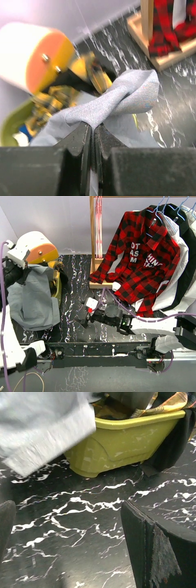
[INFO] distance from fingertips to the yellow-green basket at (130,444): 243 millimetres
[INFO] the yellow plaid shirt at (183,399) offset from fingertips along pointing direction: 231 millimetres
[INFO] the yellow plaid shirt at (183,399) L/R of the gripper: Right
